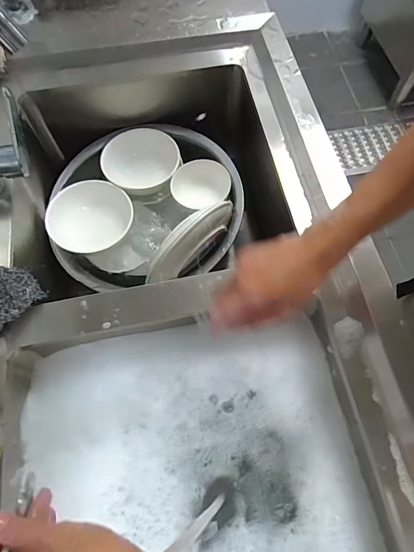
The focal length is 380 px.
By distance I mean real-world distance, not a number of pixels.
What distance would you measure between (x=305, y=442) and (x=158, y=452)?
0.191 m

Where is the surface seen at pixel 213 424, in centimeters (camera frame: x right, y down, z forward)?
(1.0, 19.7, 51.8)

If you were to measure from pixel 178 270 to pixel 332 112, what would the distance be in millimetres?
1387

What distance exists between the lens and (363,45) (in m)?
1.665

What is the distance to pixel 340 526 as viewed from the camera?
1.481ft

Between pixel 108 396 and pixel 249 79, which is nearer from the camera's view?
pixel 108 396

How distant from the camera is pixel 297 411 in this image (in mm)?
513

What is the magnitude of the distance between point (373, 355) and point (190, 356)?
270mm

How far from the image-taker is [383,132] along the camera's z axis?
5.249 feet

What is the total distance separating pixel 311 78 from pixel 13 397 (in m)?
1.745

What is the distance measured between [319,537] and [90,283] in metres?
0.480

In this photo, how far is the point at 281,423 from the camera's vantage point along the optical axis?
51.2cm

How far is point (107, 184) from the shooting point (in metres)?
0.698

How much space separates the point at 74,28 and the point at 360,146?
50.56 inches

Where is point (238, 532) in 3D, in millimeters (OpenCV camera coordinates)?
(40, 305, 470)

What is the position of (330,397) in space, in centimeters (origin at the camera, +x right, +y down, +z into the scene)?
(16.6, 15.9, 50.6)

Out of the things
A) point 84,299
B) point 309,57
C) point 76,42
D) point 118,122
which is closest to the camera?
point 84,299

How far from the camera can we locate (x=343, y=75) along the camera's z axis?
163.9cm

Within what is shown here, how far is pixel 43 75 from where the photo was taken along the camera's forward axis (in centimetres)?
64.0

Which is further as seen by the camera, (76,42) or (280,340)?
(76,42)

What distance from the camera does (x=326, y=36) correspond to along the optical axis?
1.783m

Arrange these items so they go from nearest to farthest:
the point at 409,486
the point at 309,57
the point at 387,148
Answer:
the point at 409,486 → the point at 387,148 → the point at 309,57

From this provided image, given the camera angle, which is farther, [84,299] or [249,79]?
[249,79]
